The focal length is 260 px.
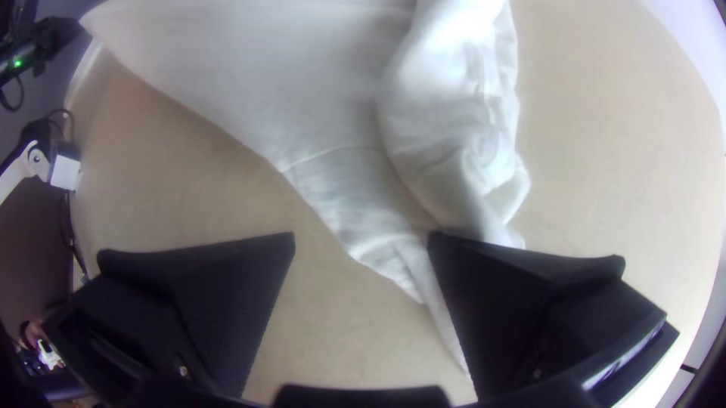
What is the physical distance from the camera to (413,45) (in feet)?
0.375

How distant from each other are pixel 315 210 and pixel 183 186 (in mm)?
117

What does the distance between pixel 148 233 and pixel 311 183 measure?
0.171 m

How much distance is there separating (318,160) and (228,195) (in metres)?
0.072

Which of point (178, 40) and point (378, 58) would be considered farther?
point (178, 40)

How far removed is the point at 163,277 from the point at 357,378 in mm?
137

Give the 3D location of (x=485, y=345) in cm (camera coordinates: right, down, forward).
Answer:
(3.9, 5.5, 6.3)

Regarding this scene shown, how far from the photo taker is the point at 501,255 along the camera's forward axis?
0.066 meters

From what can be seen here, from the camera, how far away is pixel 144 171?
0.181m

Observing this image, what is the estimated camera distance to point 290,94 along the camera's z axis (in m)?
0.159

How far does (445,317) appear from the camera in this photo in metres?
0.122

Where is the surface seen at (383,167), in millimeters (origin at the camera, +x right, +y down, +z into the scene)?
(10, -3, 136)

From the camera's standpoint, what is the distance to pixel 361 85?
0.487ft

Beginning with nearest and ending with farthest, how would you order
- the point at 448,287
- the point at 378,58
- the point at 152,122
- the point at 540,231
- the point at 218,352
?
1. the point at 218,352
2. the point at 448,287
3. the point at 540,231
4. the point at 378,58
5. the point at 152,122

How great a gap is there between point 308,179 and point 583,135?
18.2 cm

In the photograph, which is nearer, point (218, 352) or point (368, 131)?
point (218, 352)

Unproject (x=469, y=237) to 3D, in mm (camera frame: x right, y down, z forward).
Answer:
(41, 25, 94)

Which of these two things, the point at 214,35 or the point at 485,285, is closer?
the point at 485,285

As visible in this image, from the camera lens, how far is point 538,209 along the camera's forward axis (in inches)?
4.94

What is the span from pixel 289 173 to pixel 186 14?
27.7 centimetres

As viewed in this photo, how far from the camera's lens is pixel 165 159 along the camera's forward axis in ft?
0.581

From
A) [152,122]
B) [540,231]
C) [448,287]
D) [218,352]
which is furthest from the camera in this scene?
[152,122]

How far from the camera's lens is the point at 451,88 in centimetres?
11.3
